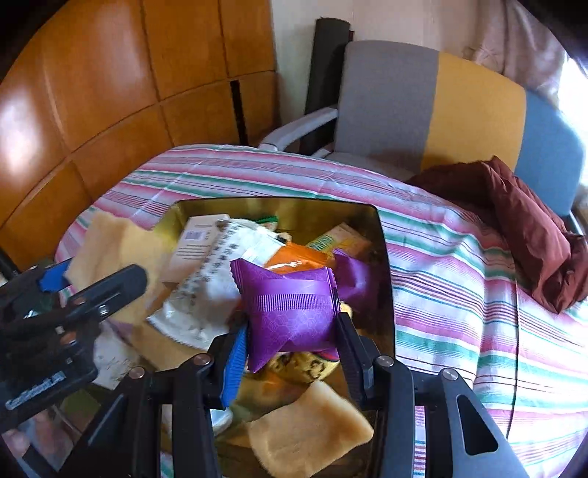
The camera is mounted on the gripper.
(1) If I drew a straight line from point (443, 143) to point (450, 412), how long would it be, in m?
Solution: approx 0.88 m
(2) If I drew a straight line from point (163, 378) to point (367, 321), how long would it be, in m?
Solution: approx 0.17 m
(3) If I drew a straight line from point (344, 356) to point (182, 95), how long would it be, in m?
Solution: approx 0.99 m
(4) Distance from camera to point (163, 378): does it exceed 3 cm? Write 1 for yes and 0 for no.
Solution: 1
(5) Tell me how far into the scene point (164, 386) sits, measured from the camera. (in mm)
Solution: I'd estimate 63 mm.
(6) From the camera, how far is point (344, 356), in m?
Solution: The depth is 0.09 m.
